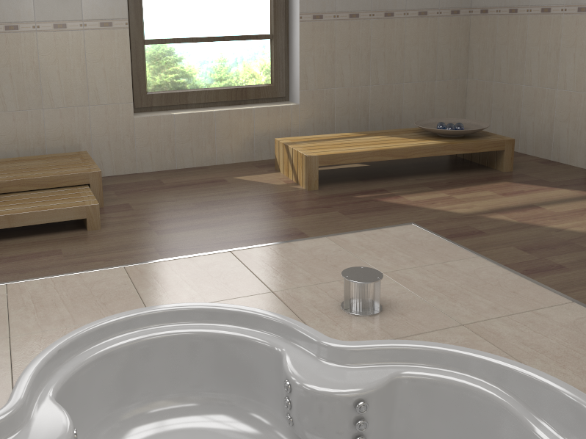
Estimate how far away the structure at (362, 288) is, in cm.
240.8
